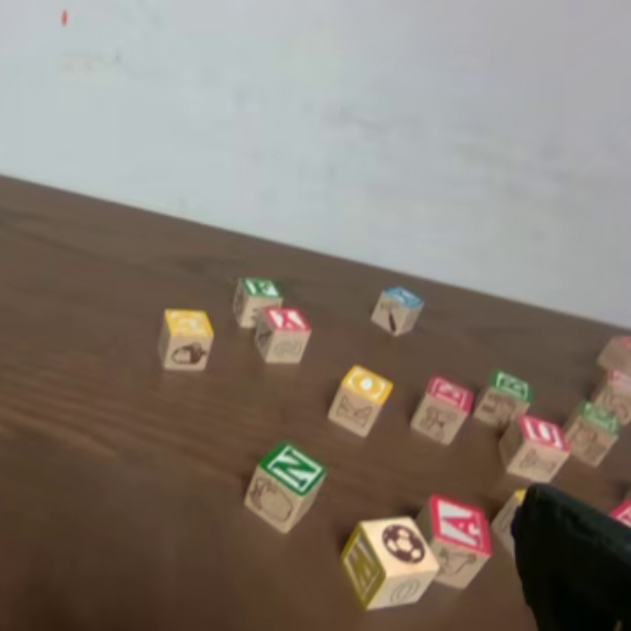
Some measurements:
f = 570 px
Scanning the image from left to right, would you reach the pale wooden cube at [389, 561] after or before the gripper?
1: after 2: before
1
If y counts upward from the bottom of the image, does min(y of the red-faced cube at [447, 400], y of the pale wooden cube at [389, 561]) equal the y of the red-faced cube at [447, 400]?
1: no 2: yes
1
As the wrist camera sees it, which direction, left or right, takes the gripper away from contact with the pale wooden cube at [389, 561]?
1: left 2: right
1
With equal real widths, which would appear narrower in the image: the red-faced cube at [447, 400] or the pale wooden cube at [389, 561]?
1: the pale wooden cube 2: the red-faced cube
2
